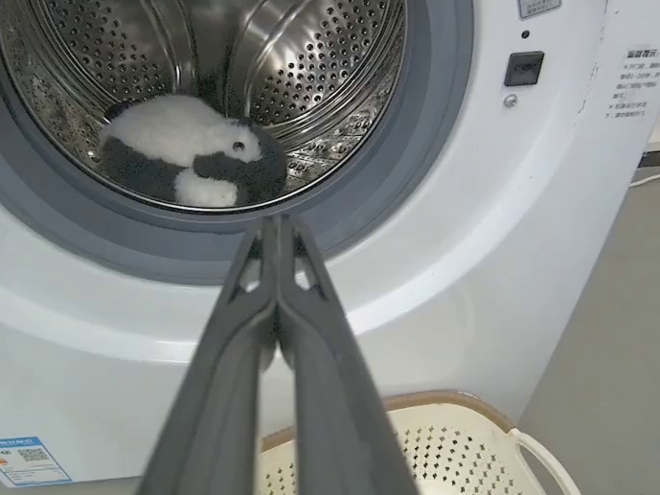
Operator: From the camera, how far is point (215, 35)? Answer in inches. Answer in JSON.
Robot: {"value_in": 24.1}
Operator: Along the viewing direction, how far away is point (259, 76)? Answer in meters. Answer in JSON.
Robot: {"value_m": 0.660}
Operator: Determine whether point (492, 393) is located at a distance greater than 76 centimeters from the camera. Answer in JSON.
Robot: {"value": false}
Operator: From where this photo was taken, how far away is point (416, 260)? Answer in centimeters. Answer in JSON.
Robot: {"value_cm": 40.3}
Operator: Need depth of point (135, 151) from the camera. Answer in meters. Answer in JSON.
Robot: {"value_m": 0.491}
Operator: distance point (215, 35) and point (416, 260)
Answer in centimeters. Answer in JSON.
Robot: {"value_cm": 43.7}
